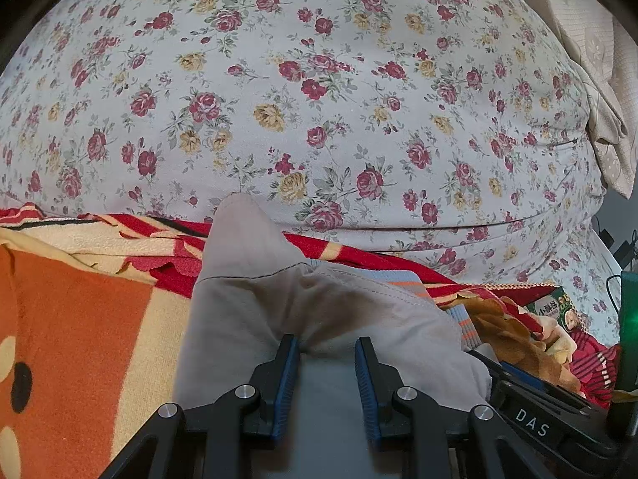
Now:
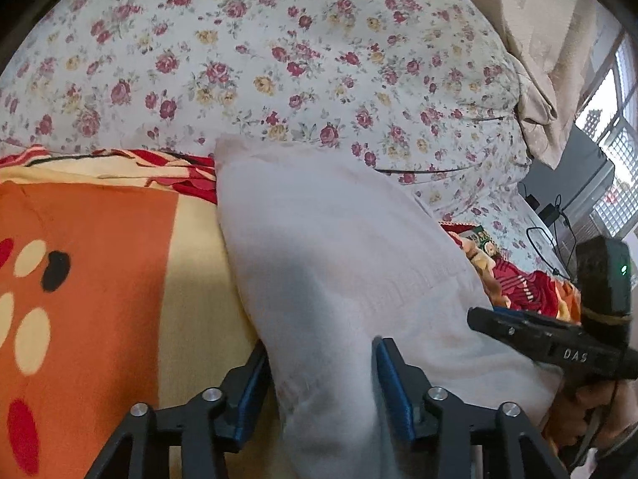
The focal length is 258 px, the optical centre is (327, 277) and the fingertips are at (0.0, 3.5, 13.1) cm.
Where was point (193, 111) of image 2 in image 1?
[178, 163]
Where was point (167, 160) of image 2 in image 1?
[154, 229]
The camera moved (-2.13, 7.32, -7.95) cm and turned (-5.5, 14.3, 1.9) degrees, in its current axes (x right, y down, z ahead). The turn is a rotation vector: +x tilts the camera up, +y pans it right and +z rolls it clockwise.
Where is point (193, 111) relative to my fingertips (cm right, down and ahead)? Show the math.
Match in image 1: (178, 163)
Lens distortion: noticeable, but triangulation still works here
With the camera's turn undone = (178, 163) rotated by (5.5, -14.3, -1.9) degrees = (57, 110)
Disparity in x = 57 - 193 = -136 px
Pixels from centre = 57 - 327 = -270 px
Depth = (focal length * move right - pixels from centre * move ahead) / disparity = (258 * (-2.13) - (-270) * (-7.95)) / (-136) = (-549.54 - 2146.5) / (-136) = -2696.04 / (-136) = 19.8 cm
Right of the camera ~ -13.7 cm
Down from the camera ~ -17.1 cm
Offset = (right, down, depth) - fingertips = (-13.7, -17.1, 19.8) - (0.0, 3.5, 13.1) = (-13.7, -20.6, 6.7) cm
Is that point where the fingertips would close? no
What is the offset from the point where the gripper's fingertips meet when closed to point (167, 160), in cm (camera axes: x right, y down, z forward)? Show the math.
Match in image 1: (154, 229)
Lens distortion: noticeable, but triangulation still works here
With the camera's turn undone = (154, 229) rotated by (5.5, -14.3, -1.9) degrees = (30, 196)
Disparity in x = 30 - 167 = -137 px
Pixels from centre = 30 - 327 = -297 px
Depth = (focal length * move right - pixels from centre * move ahead) / disparity = (258 * (-2.13) - (-297) * (-7.95)) / (-137) = (-549.54 - 2361.15) / (-137) = -2910.69 / (-137) = 21.2 cm
Right of the camera ~ -16.7 cm
Down from the camera ~ -12.2 cm
Offset = (right, down, depth) - fingertips = (-16.7, -12.2, 21.2) - (0.0, 3.5, 13.1) = (-16.7, -15.7, 8.1) cm
Is that point where the fingertips would close? no
